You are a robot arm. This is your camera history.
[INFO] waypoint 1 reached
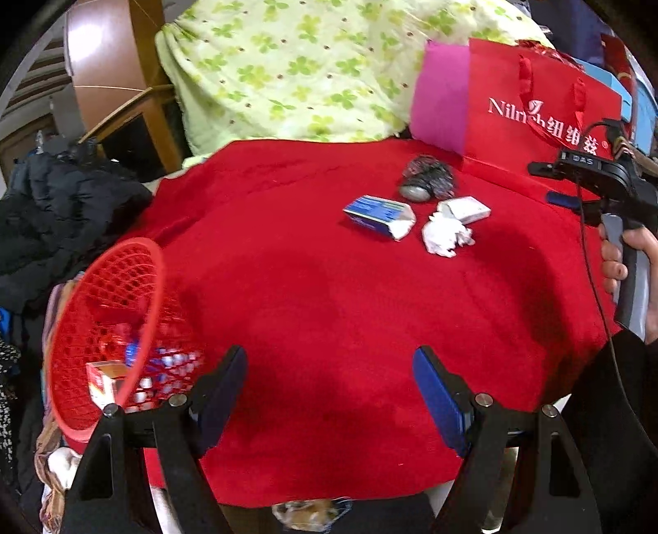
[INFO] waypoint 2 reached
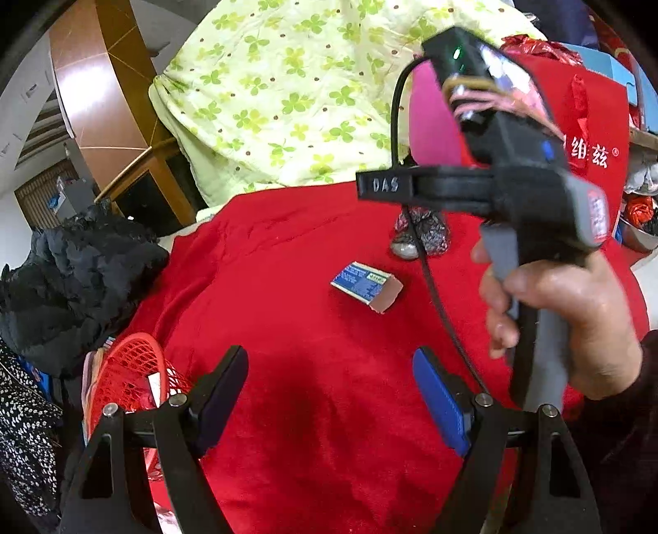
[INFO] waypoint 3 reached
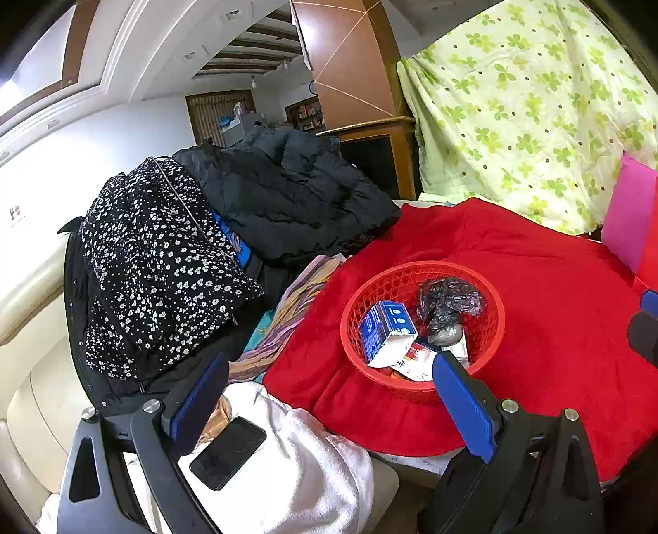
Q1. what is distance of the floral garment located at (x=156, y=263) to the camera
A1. around 400 mm

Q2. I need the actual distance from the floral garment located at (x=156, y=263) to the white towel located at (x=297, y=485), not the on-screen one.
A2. around 447 mm

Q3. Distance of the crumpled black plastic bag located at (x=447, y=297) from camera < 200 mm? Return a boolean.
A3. false

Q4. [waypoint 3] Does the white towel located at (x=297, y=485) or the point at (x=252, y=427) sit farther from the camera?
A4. the point at (x=252, y=427)

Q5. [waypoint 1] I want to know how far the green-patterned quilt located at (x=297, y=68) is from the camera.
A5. around 786 mm

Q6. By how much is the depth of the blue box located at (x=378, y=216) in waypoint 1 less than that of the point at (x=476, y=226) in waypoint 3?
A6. 380 mm

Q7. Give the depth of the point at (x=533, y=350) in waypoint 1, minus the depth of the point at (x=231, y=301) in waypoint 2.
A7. -308 mm

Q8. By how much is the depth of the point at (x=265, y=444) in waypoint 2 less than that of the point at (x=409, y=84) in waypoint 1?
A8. 470 mm

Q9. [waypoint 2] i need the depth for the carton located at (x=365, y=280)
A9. around 358 mm

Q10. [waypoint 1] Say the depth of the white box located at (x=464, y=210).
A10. around 351 mm

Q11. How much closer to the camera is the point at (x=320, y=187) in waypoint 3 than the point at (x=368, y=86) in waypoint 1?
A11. 120 mm

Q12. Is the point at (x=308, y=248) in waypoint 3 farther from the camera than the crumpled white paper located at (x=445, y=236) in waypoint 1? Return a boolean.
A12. true

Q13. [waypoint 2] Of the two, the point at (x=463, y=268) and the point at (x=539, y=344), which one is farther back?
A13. the point at (x=463, y=268)

